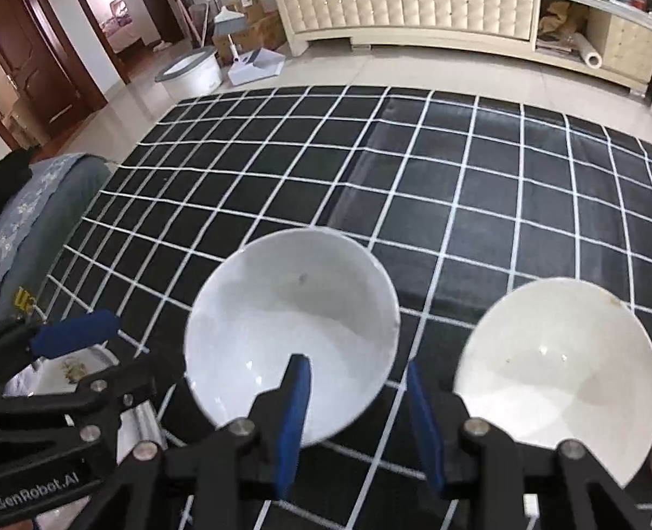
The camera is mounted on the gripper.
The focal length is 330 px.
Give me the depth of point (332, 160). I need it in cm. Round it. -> 28 cm.
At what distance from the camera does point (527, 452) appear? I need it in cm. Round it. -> 6 cm.
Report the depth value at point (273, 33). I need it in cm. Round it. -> 143 cm.
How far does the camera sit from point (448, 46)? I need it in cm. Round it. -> 110 cm.
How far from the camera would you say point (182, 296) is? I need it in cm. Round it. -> 25 cm.
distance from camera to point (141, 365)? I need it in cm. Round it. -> 11 cm.
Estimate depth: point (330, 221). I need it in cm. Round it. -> 25 cm.
